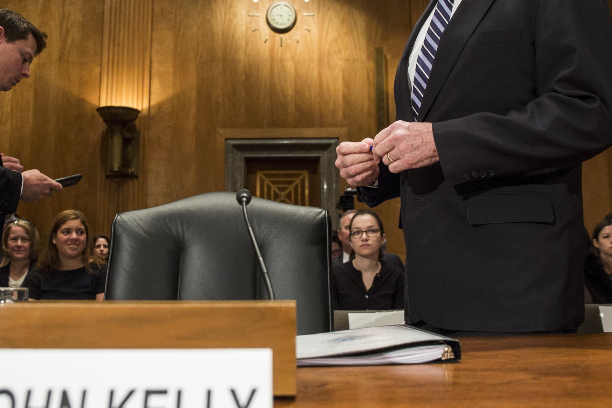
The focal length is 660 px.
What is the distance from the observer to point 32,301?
0.58m

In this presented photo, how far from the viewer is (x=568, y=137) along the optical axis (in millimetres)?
1110

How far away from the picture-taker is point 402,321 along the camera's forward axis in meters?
2.47

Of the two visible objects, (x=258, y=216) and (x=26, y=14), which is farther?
(x=26, y=14)

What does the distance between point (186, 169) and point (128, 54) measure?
1.43 m

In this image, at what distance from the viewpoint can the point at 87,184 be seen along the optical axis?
277 inches

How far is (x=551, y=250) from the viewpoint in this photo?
3.73ft

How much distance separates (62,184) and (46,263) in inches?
76.0

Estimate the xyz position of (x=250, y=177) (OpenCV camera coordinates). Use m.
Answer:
(-0.62, -0.29, 7.28)

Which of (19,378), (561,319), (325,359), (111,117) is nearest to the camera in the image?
(19,378)

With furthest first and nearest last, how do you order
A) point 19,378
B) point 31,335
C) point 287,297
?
1. point 287,297
2. point 31,335
3. point 19,378

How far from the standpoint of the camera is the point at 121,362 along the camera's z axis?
0.43 m

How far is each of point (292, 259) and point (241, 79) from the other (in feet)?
19.7

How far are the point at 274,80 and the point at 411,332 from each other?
6.58 metres

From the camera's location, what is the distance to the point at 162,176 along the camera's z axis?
23.1 feet

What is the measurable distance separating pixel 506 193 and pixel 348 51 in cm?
632

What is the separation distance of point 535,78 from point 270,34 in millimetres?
6329

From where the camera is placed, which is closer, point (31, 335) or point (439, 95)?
point (31, 335)

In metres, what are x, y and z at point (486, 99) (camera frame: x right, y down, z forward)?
(0.35, -0.20, 1.24)

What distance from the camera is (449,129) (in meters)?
1.13

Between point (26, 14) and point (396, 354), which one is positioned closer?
point (396, 354)

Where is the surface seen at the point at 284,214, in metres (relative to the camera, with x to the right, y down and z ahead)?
(-0.05, 0.02, 1.47)

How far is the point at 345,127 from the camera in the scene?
281 inches
